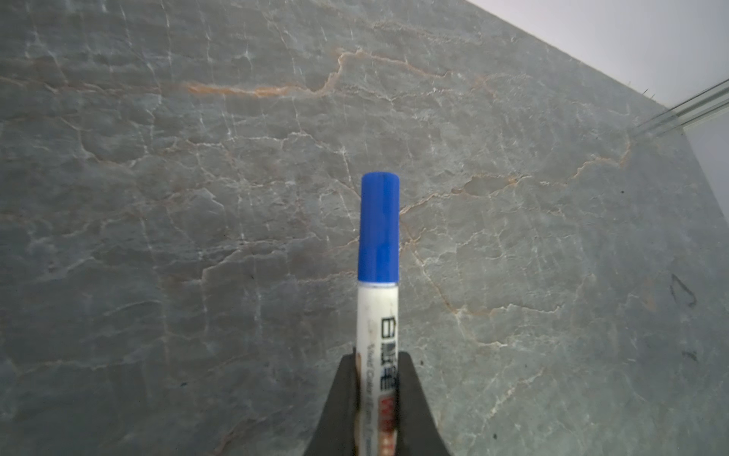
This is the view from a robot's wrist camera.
Q1. Please estimate the fingertips' distance from the blue cap. Answer in inches. Digits only.
A1. 2

Q2. Before grasping, in my camera's picture, do I need to go up or down to point straight at the pen?
A2. up

